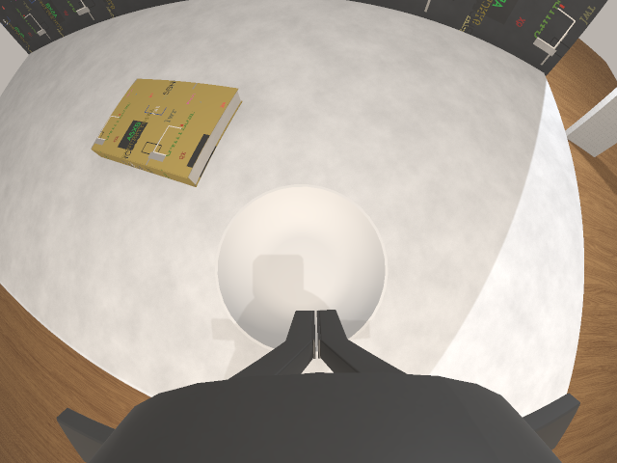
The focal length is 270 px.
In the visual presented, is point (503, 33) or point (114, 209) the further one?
point (503, 33)

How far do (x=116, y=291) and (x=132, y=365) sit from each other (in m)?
0.102

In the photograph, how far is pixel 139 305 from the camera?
289mm

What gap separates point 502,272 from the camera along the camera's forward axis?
11.55 inches

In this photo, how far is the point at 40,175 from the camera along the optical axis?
1.128ft

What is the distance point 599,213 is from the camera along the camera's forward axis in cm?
114.4

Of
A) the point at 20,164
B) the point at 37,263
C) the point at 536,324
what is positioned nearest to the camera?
the point at 536,324

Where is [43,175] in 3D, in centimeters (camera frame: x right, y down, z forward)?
(-54.1, -11.5, 34.3)

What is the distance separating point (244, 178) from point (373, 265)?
18.9 centimetres

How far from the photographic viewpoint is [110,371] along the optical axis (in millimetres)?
265

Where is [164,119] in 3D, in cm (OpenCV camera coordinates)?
(-20.7, -16.1, 32.1)

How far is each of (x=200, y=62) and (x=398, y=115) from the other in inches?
14.02

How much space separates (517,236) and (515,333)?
138 mm

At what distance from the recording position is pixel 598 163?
1.251 metres

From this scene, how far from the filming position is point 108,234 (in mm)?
311

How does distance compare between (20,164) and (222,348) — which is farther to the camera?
(20,164)

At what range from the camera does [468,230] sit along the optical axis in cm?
30.8
